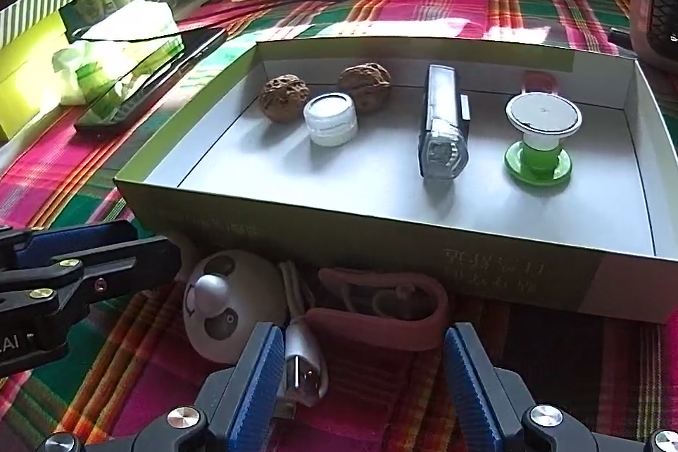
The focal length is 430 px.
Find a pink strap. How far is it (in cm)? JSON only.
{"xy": [384, 309], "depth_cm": 14.5}
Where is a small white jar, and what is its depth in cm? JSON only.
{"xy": [329, 119], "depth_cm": 21.9}
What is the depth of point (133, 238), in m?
0.185
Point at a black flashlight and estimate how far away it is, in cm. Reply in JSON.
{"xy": [442, 122], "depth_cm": 18.4}
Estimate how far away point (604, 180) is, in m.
0.182
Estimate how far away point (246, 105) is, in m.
0.273
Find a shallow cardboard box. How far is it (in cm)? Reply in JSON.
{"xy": [363, 239], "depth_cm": 14.6}
